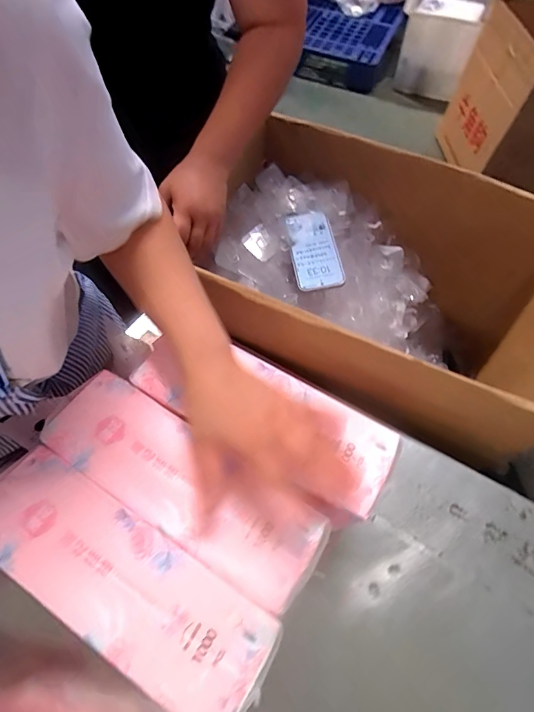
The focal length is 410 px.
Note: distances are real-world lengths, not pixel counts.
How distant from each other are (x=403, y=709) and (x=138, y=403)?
1.417 ft

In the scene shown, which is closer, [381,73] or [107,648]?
[107,648]

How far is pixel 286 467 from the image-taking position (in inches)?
12.74

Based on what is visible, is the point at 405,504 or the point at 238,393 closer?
the point at 238,393

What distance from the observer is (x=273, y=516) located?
34.7 cm

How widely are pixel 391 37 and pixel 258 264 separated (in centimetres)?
204.3

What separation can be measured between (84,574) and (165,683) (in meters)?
0.10

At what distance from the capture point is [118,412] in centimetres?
38.5

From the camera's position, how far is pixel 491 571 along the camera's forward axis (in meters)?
0.45

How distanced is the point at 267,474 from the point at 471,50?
2023 mm

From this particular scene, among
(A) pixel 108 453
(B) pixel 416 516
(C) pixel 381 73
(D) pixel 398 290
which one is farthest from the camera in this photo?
(C) pixel 381 73

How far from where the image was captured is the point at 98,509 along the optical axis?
345 millimetres

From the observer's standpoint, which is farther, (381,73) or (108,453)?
(381,73)

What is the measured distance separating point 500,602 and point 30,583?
44.9cm

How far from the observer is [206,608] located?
315 millimetres

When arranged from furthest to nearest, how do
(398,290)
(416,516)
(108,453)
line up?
(398,290) → (416,516) → (108,453)

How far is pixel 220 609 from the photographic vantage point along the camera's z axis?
315 mm

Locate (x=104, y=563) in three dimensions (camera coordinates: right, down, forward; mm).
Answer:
(-128, 165, 325)

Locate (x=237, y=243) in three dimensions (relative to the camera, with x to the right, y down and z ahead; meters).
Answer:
(-0.048, -0.184, 0.674)

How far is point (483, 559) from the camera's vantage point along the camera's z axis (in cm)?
45.4

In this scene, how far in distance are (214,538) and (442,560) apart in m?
0.27

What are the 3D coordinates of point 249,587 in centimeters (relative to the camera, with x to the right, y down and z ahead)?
(-1.3, 18.2, 32.4)

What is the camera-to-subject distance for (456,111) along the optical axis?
1754 mm
